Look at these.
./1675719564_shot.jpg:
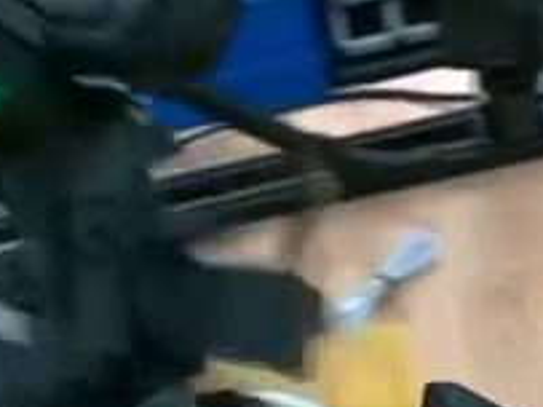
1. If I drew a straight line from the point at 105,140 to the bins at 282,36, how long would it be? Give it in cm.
Approximately 208.6 cm.
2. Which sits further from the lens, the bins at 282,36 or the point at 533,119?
My answer is the bins at 282,36.
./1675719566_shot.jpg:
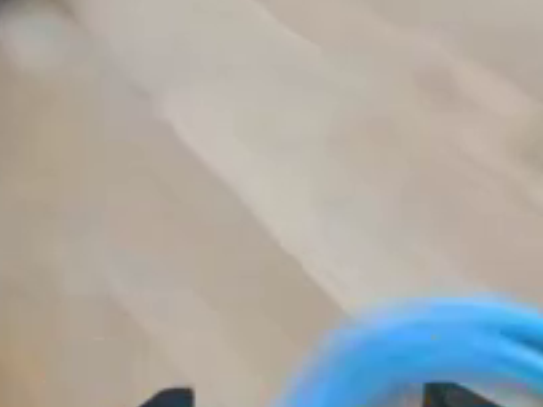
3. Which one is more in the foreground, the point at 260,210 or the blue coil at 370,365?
I'd say the blue coil at 370,365.
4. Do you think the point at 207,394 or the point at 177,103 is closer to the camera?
The nearer one is the point at 207,394.
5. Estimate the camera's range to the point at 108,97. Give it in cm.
About 52.2 cm from the camera.
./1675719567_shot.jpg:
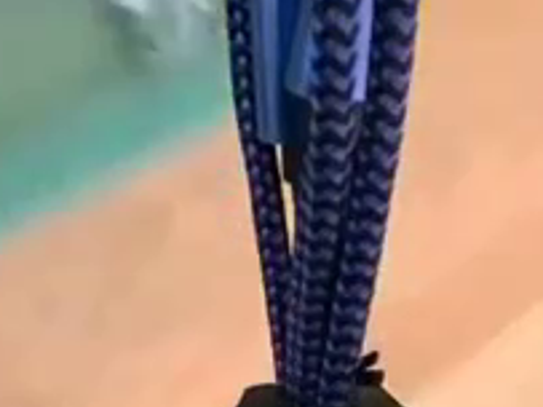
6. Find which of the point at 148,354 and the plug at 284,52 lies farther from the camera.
the point at 148,354
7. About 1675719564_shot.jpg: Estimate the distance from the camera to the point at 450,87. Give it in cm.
86.2 cm or so.
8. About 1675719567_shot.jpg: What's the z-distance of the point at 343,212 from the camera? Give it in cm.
9.2 cm from the camera.
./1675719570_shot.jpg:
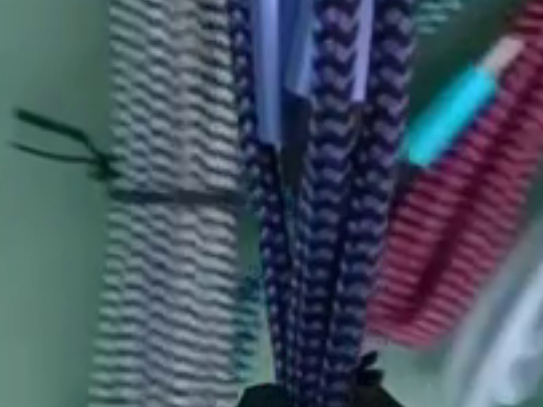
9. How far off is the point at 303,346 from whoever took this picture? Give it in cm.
Roughly 9.5 cm.
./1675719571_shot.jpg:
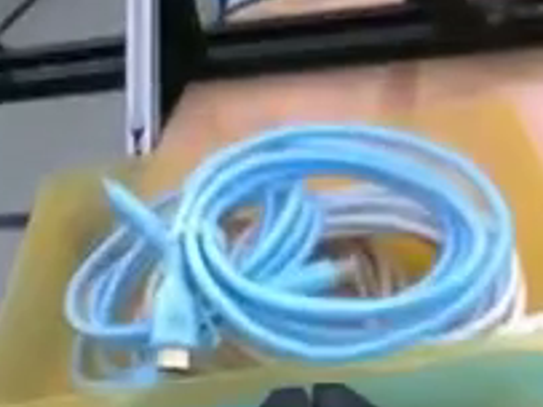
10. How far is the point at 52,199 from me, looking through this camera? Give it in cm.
It's about 47.3 cm away.
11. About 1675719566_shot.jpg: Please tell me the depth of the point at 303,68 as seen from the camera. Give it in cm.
Close to 49.1 cm.
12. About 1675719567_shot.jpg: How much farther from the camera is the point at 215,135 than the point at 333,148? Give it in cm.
I'd say 22.8 cm.
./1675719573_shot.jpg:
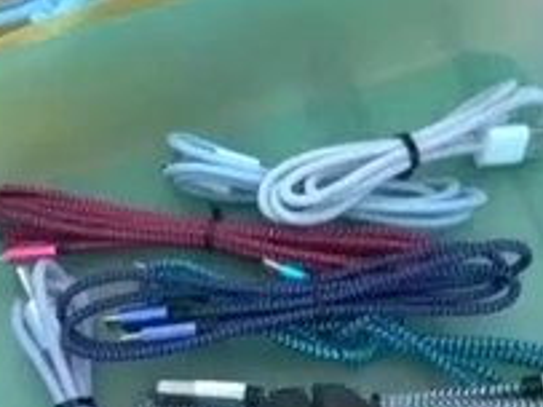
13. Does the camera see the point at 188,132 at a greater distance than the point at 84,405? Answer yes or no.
Yes
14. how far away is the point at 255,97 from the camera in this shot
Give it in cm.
I'd say 33.8 cm.
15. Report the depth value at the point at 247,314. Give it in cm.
Estimated at 28.6 cm.
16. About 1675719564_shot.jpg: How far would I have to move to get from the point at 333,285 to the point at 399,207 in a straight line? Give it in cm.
10.3 cm or so.
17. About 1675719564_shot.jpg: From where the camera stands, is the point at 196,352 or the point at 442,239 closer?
The point at 196,352 sits closer.
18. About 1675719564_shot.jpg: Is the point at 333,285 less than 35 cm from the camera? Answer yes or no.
No
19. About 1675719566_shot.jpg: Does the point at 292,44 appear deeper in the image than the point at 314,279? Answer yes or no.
Yes
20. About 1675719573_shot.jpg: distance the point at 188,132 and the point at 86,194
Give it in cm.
Roughly 4.6 cm.
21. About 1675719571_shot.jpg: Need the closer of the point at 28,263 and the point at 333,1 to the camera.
The point at 28,263.
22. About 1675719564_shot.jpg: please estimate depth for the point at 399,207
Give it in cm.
75.0 cm.
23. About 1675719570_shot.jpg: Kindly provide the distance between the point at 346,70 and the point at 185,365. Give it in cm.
About 6.6 cm.
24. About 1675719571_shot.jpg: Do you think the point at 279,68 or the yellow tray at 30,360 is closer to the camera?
the yellow tray at 30,360
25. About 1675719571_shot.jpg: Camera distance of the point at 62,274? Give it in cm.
Around 45.5 cm.
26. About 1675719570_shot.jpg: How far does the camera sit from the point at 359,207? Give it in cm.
Around 9.4 cm.
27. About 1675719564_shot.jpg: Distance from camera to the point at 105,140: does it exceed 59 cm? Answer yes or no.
No
